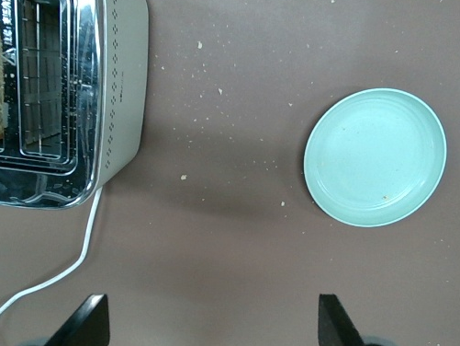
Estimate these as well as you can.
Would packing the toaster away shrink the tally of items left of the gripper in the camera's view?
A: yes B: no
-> A: yes
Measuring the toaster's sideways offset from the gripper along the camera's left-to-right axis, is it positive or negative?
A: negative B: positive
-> A: negative
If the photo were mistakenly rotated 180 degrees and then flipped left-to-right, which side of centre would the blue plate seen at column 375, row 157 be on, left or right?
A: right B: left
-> A: right
